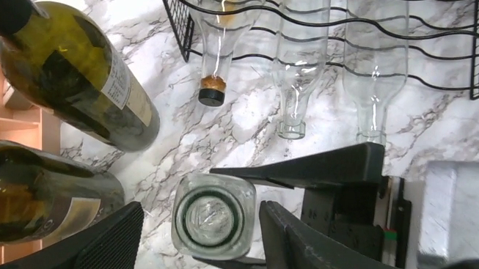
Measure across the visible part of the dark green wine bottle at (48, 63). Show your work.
Actual size ~ 6.8 cm
Endpoints: (16, 88), (98, 27)
Apparent size = sqrt((98 - 16)**2 + (88 - 27)**2) = 102 px
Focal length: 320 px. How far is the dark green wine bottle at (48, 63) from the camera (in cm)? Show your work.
Distance = focal length * actual size / apparent size = 320 * 6.8 / 102 = 21.3 cm
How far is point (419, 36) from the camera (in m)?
0.406
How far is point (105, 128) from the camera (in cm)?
28.2
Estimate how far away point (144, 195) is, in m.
0.393
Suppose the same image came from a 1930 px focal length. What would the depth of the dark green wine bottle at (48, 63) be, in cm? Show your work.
Distance = focal length * actual size / apparent size = 1930 * 6.8 / 102 = 128.7 cm
